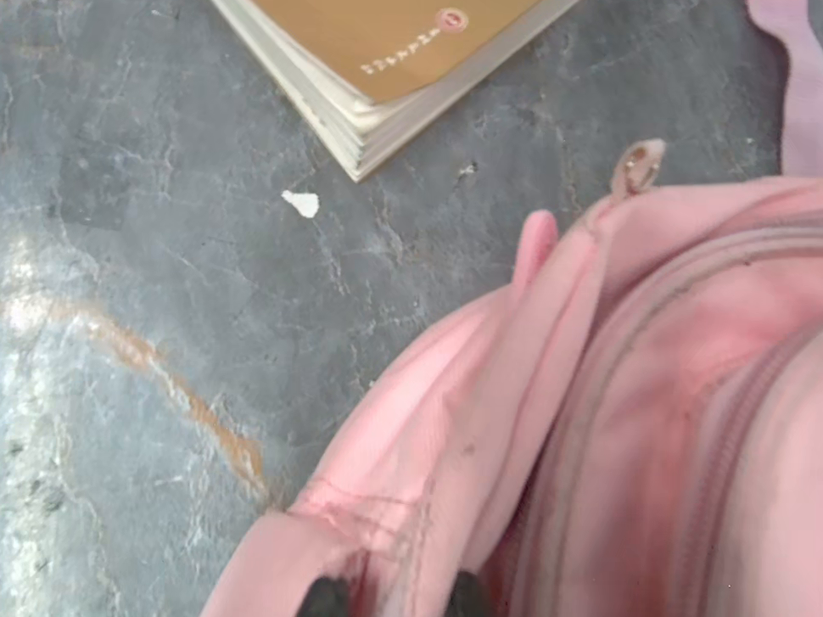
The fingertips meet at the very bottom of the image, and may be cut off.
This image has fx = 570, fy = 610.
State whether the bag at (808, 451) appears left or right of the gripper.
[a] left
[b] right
[b] right
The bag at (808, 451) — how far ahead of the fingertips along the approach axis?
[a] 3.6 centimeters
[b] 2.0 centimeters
[b] 2.0 centimeters
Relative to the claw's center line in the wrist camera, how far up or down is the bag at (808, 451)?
1.1 centimeters up
